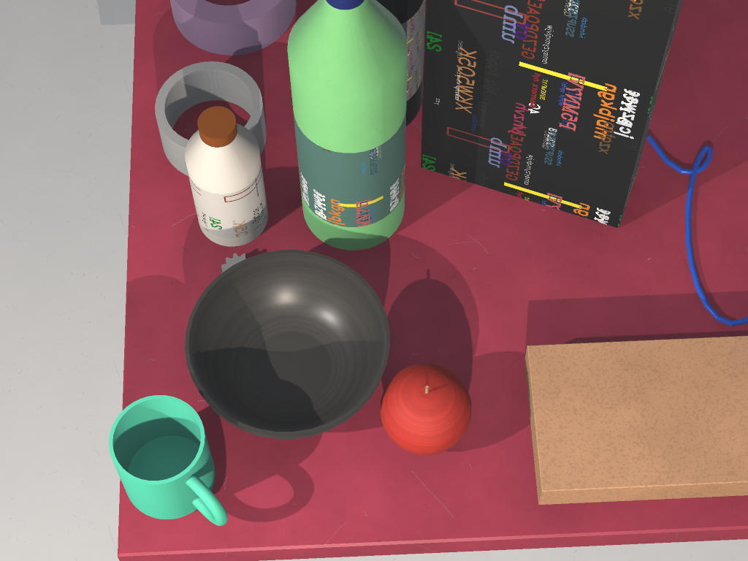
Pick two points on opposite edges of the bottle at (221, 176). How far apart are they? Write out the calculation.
Real size ≈ 5.9 cm
Edge pixels: (190, 183), (261, 169)
Size in the image = √((261 - 190)² + (183 - 169)²) = 72 px
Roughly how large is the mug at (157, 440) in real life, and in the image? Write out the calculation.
Real size ≈ 10.1 cm
Edge pixels: (145, 397), (178, 517)
Size in the image = √((178 - 145)² + (517 - 397)²) = 124 px
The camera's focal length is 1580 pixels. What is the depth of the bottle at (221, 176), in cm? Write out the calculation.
Depth = focal length × real size / size in the image = 1580 × 5.9 / 72 = 129.5 cm
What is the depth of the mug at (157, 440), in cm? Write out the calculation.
Depth = focal length × real size / size in the image = 1580 × 10.1 / 124 = 128.7 cm
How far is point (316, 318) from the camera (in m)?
1.305
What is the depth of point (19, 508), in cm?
211.7
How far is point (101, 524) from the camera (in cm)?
210.6
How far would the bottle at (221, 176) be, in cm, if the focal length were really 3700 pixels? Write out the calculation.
Depth = focal length × real size / size in the image = 3700 × 5.9 / 72 = 303.2 cm
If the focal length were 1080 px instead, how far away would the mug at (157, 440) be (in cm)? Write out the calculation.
Depth = focal length × real size / size in the image = 1080 × 10.1 / 124 = 88.0 cm
